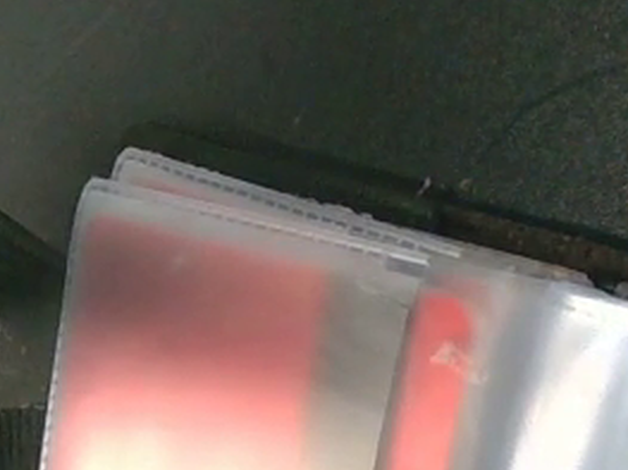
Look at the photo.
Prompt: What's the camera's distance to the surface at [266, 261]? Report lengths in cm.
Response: Roughly 10.4 cm from the viewpoint.

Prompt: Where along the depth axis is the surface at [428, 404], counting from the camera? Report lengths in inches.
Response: It's about 3.5 in away.

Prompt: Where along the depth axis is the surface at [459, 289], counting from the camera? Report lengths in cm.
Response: It's 8.9 cm away.

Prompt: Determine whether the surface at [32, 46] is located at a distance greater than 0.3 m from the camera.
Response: no

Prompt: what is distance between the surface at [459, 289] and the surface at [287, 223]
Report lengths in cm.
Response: Straight line: 2.4 cm.

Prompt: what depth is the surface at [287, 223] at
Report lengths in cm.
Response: I'd estimate 10.4 cm.

